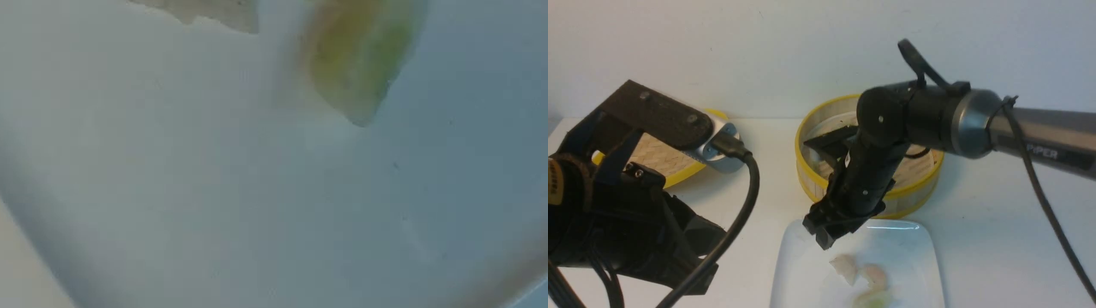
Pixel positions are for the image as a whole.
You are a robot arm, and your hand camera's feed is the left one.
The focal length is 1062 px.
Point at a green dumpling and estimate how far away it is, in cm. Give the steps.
Pixel: (364, 43)
Endpoints: (315, 13), (405, 58)
Apparent size = √((405 − 315)² + (58 − 13)²) = 101 px
True size ≈ 3.6 cm
Depth = focal length × true size / apparent size = 1062 × 3.6 / 101 = 37.9 cm
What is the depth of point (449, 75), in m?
0.39
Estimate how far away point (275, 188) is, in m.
0.37
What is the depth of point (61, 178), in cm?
36.3
